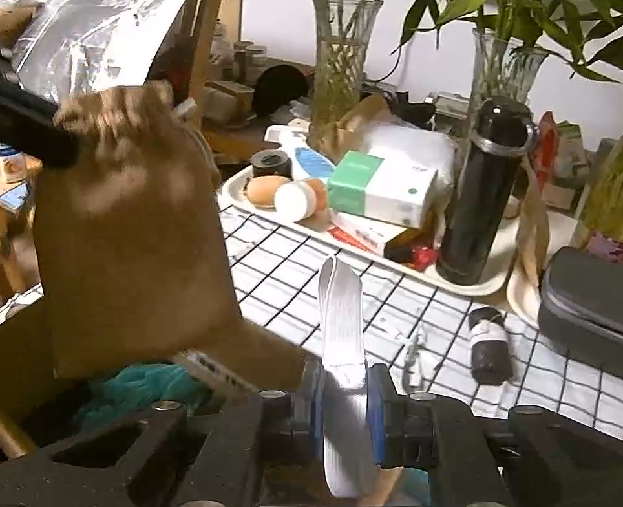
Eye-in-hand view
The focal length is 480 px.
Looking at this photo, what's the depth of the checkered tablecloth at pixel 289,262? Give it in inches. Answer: 24.4 in
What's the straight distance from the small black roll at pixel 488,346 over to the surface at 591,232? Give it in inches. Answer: 11.4 in
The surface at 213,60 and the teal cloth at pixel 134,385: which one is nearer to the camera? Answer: the teal cloth at pixel 134,385
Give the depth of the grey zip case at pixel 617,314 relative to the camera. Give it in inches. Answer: 17.9 in
